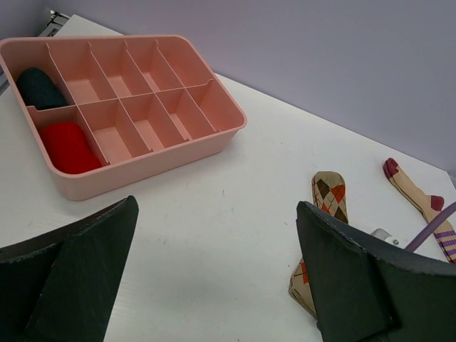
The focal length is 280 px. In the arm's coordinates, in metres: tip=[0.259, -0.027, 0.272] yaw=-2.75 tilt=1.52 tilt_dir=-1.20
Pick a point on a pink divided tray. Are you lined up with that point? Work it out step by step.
Pink divided tray: at (151, 107)
Where the gripper would land if it went straight down: (137, 300)
Offset right in the picture ≈ -0.042 m (as if seen from straight overhead; perspective puts the point's pixel right of the landing spot)
Offset up in the picture ≈ 0.289 m
Picture right, in the arm's axes = (cos(yaw), sin(yaw)) = (cos(-2.75), sin(-2.75)) = (-0.924, -0.382)
Picture up, in the arm's axes = (-sin(yaw), cos(yaw)) = (0.382, -0.924)
Move = offset right · picture right + offset up · picture up = -0.042 · (-0.924, -0.382) + 0.289 · (0.382, -0.924) = (0.149, -0.251) m
Goal = tip + move = (0.259, -0.027) + (0.149, -0.251) = (0.408, -0.278) m
Distance to move = √(0.149² + (-0.251)²) = 0.292 m
Lined up (within 0.02 m)? 0.292 ≥ 0.02, so no
